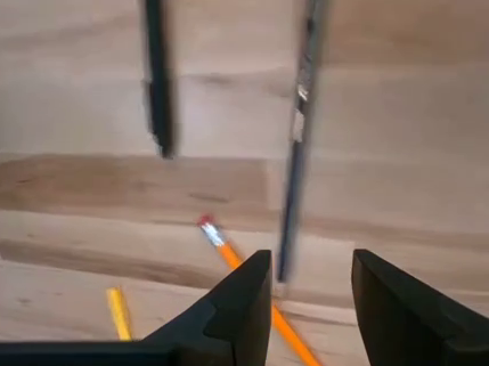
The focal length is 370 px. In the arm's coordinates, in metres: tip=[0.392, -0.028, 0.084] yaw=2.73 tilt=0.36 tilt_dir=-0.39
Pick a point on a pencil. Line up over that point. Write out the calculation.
Pencil: at (212, 233)
Spot straight below the gripper: (363, 179)
Gap right in the image ≈ -0.085 m
Gap up in the image ≈ -0.040 m
Image right, in the arm's axes = (cos(yaw), sin(yaw)) = (cos(2.73), sin(2.73)) = (-0.916, 0.400)
Image up, in the arm's axes = (-sin(yaw), cos(yaw)) = (-0.400, -0.916)
Move = gap right × image right + gap up × image up = -0.085 × (-0.916, 0.400) + (-0.040) × (-0.400, -0.916) = (0.094, 0.003) m
Target = tip + move = (0.392, -0.028) + (0.094, 0.003) = (0.486, -0.025) m
Length of the move = √(0.094² + 0.003²) = 0.094 m
Lined up before moving (within 0.02 m)? 0.094 ≥ 0.02, so no
